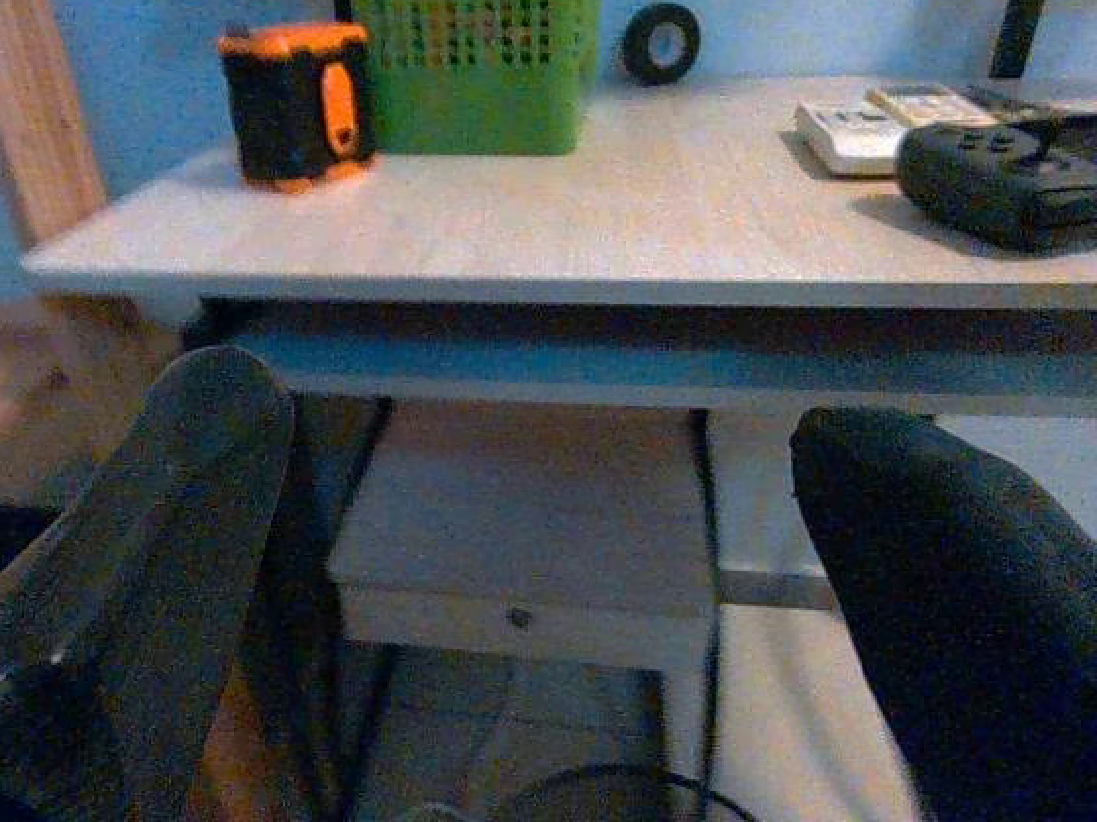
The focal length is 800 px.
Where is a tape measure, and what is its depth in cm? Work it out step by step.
Location: (297, 101)
Edge pixels: (291, 25), (305, 181)
Span in the image = sqrt((305 - 291)^2 + (181 - 25)^2) = 157 px
True span ≈ 8.5 cm
Distance = focal length * true span / span in the image = 800 * 8.5 / 157 = 43.3 cm
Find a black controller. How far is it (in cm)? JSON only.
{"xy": [999, 175], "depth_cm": 31.7}
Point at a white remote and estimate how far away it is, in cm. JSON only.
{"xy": [852, 134], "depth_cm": 42.7}
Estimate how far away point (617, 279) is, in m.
0.326
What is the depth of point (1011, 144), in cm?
33.2
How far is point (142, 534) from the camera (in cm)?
6.4
